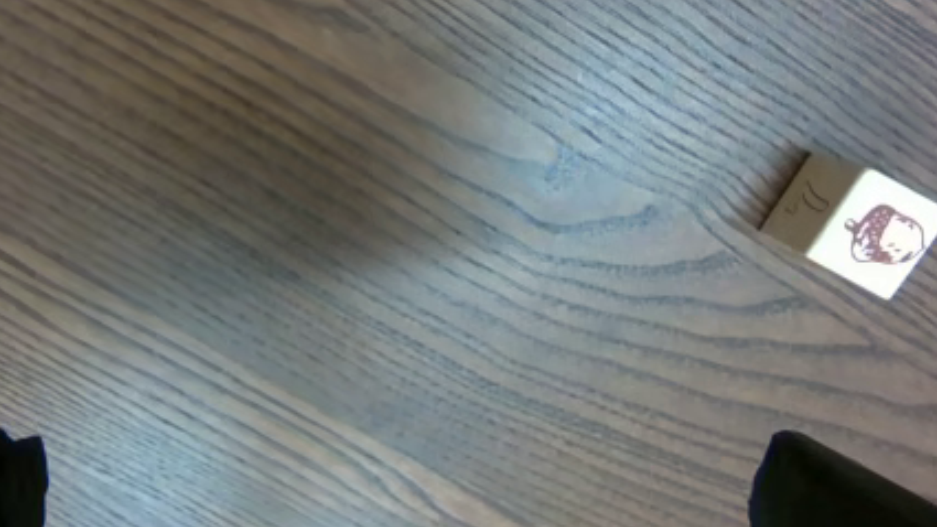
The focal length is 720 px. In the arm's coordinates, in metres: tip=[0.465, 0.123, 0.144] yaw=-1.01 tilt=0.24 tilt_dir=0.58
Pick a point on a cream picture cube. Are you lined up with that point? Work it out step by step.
Cream picture cube: at (849, 217)
Spot straight below the gripper: (370, 227)
Gap right in the picture ≈ 0.140 m
Gap up in the picture ≈ 0.012 m
Picture right, in the arm's axes = (cos(yaw), sin(yaw)) = (cos(-1.01), sin(-1.01)) = (0.532, -0.847)
Picture up, in the arm's axes = (-sin(yaw), cos(yaw)) = (0.847, 0.532)
Move = gap right * picture right + gap up * picture up = 0.140 * (0.532, -0.847) + 0.012 * (0.847, 0.532) = (0.085, -0.112) m
New position = tip + move = (0.465, 0.123) + (0.085, -0.112) = (0.550, 0.011) m
Length of the move = sqrt(0.085^2 + (-0.112)^2) = 0.141 m
Lined up (within 0.02 m)? 0.141 >= 0.02, so no
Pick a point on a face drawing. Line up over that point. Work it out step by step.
Face drawing: at (889, 241)
Spot straight below the gripper: (370, 227)
Gap right in the picture ≈ 0.152 m
Gap up in the picture ≈ 0.005 m
Picture right, in the arm's axes = (cos(yaw), sin(yaw)) = (cos(-1.01), sin(-1.01)) = (0.532, -0.847)
Picture up, in the arm's axes = (-sin(yaw), cos(yaw)) = (0.847, 0.532)
Move = gap right * picture right + gap up * picture up = 0.152 * (0.532, -0.847) + 0.005 * (0.847, 0.532) = (0.085, -0.126) m
New position = tip + move = (0.465, 0.123) + (0.085, -0.126) = (0.550, -0.003) m
Length of the move = sqrt(0.085^2 + (-0.126)^2) = 0.152 m
Lined up before moving (within 0.02 m)? 0.152 >= 0.02, so no
